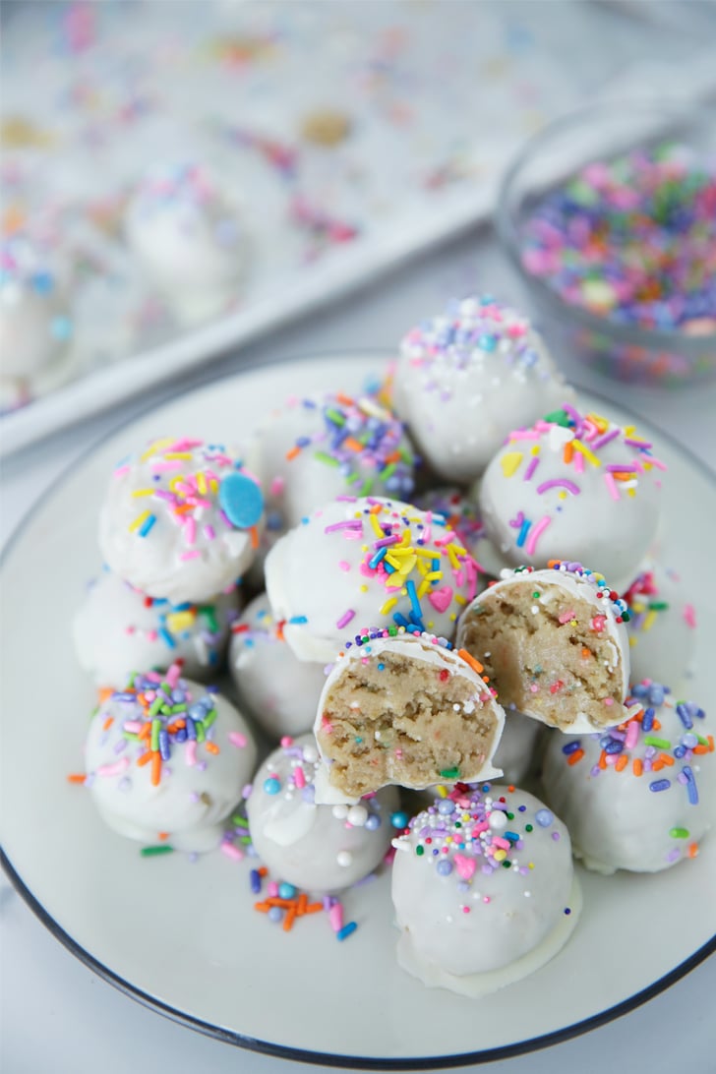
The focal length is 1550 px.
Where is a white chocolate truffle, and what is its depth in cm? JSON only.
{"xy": [367, 573], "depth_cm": 27.3}
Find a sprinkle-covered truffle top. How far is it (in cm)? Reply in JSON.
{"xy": [477, 835], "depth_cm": 26.6}
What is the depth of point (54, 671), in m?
0.309
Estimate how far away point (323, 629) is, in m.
0.278
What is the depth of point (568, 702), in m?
0.270
